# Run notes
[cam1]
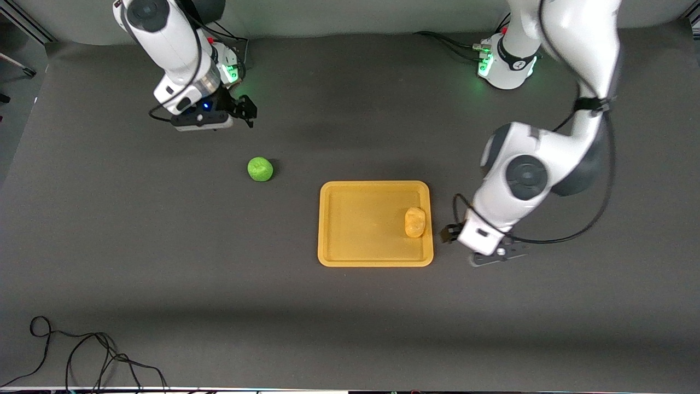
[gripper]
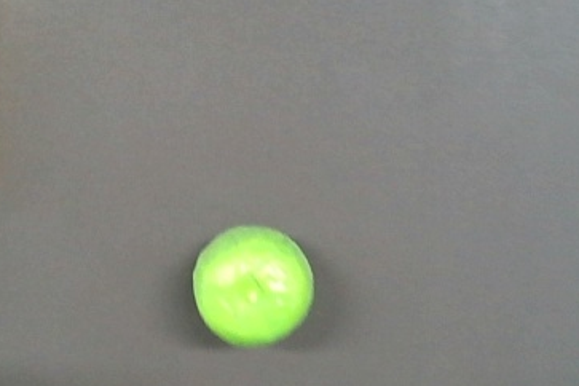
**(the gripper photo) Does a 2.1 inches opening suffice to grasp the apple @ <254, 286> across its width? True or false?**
false

